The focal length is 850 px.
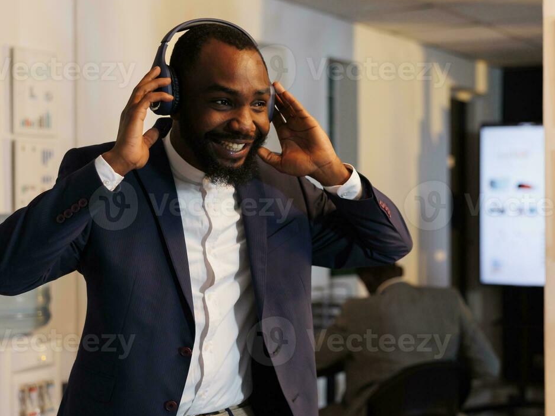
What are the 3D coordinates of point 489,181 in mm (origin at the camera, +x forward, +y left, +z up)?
(6801, -1702, 215)

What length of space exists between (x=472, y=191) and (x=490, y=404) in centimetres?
194

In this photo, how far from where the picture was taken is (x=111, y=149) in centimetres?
171

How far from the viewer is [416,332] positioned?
13.6 feet

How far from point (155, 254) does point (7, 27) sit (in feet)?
7.27

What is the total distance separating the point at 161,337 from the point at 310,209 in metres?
0.50

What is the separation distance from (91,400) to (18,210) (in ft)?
1.34

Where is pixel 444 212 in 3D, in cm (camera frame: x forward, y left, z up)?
(692, -136, -4)

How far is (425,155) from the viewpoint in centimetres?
656

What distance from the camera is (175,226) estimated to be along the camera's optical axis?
1.78 metres

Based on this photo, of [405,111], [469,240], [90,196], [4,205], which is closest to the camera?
[90,196]

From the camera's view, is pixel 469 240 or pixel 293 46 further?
pixel 469 240

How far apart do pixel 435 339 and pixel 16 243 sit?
298 centimetres

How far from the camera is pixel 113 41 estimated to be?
13.3 ft

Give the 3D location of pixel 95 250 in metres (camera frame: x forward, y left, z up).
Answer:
(1.73, 0.37, -0.09)

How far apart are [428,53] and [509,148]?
39.7 inches

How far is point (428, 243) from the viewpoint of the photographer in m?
6.62

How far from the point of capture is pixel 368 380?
411 cm

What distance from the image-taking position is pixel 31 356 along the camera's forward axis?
132 inches

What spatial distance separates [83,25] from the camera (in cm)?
392

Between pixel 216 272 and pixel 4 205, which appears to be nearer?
pixel 216 272

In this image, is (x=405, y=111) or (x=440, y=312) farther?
(x=405, y=111)

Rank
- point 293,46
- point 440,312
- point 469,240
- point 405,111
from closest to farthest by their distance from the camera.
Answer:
point 440,312 → point 293,46 → point 405,111 → point 469,240
